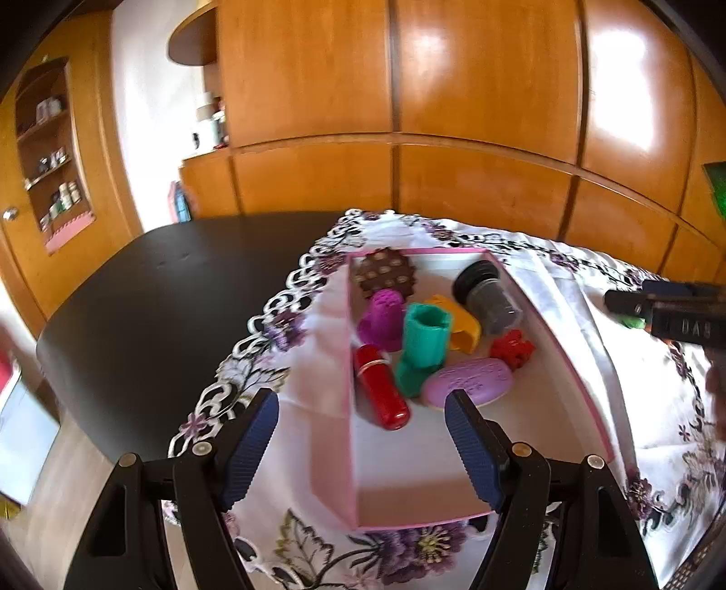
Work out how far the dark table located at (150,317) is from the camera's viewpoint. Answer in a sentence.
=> The z-distance from the camera to the dark table located at (150,317) is 324 millimeters.
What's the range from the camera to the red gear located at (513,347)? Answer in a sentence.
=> The estimated depth of the red gear located at (513,347) from the camera is 225 millimeters.
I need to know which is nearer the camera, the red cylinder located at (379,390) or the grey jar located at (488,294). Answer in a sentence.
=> In the depth comparison of the red cylinder located at (379,390) and the grey jar located at (488,294), the closer one is the red cylinder.
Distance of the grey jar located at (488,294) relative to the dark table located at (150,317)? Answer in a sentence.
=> A string stretched from the dark table located at (150,317) to the grey jar located at (488,294) would measure 438 millimeters.
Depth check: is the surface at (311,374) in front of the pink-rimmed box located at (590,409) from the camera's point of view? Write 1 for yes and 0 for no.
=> 0
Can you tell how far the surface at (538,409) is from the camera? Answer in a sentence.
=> The estimated depth of the surface at (538,409) from the camera is 192 millimeters.
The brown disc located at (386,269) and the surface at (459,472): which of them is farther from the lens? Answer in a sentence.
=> Looking at the brown disc located at (386,269) and the surface at (459,472), the one further back is the brown disc located at (386,269).
